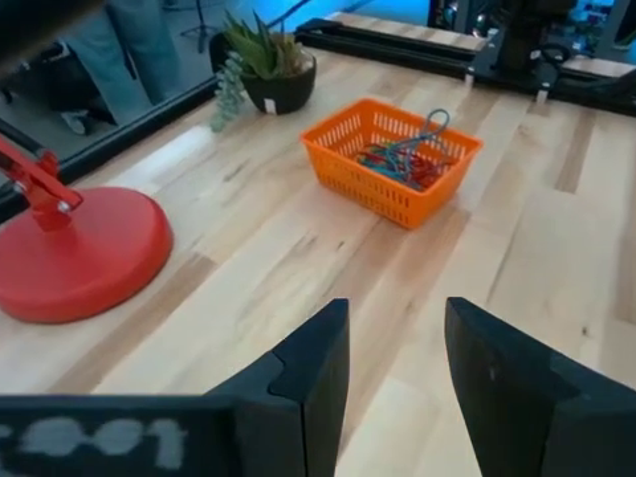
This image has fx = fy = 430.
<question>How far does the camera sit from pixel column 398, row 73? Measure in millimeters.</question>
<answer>668 mm</answer>
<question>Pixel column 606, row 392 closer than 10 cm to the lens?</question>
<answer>yes</answer>
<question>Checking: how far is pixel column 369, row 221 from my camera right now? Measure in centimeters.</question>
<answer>42.2 cm</answer>
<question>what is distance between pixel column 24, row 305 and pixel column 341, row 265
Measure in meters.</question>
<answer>0.249 m</answer>
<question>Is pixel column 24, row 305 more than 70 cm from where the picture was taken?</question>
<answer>no</answer>
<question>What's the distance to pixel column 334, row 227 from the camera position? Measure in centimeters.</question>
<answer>42.0 cm</answer>
